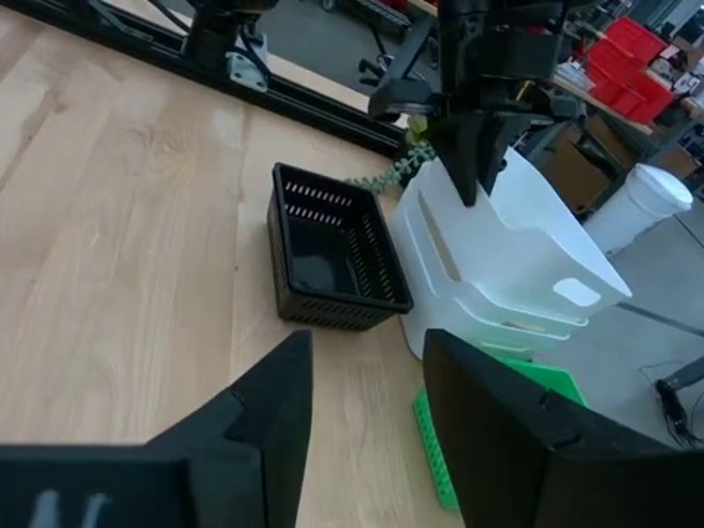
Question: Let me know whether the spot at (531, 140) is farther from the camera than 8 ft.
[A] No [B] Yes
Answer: [B] Yes

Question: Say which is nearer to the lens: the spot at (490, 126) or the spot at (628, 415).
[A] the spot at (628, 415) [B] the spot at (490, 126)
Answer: [B] the spot at (490, 126)

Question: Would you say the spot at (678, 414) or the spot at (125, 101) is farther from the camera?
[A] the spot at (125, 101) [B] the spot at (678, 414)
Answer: [B] the spot at (678, 414)

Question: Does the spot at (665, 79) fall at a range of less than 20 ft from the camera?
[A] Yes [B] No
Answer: [A] Yes

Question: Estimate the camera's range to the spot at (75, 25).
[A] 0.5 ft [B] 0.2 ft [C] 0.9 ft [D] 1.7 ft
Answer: [D] 1.7 ft

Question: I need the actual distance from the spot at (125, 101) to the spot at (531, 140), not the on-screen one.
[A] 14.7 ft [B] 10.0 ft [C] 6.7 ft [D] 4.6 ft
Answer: [B] 10.0 ft

